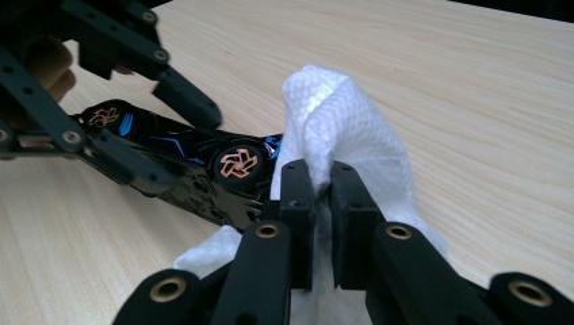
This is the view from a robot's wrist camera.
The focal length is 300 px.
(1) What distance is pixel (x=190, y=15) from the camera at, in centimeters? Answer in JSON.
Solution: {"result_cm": 43.2}
